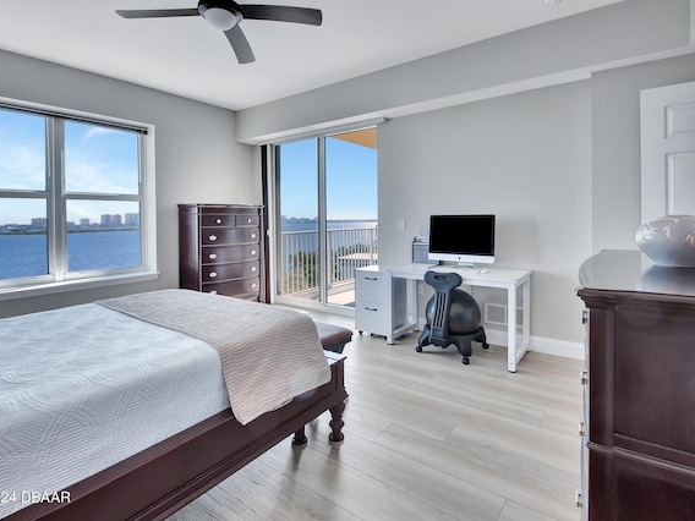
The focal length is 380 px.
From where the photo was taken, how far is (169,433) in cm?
131

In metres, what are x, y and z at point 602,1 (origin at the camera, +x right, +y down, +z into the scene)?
(1.73, -1.75, 2.47)

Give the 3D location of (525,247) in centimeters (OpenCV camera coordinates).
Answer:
(158, -11, 327)

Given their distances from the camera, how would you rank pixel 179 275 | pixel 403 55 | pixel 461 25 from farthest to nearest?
pixel 179 275
pixel 403 55
pixel 461 25

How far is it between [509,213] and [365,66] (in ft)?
6.41

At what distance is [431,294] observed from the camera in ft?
12.7

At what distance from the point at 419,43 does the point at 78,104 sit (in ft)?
10.7

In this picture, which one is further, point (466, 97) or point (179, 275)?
point (179, 275)

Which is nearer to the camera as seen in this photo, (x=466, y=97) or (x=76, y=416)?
(x=76, y=416)

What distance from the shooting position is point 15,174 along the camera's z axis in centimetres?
348

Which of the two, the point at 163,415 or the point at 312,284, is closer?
the point at 163,415

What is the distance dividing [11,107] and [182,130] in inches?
60.4

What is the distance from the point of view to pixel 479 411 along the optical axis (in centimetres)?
224

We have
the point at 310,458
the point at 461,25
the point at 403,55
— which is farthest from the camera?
the point at 403,55

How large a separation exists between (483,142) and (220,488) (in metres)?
3.27

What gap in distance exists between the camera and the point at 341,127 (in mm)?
4339

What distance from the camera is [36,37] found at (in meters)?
3.08

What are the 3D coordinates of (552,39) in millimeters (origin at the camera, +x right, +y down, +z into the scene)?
(1539, -1654, 2753)

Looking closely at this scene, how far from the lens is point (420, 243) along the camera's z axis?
3750 millimetres

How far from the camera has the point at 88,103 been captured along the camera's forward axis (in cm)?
381

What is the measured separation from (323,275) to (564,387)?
10.1 feet

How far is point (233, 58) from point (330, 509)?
11.8 ft

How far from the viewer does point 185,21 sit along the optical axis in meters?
2.86
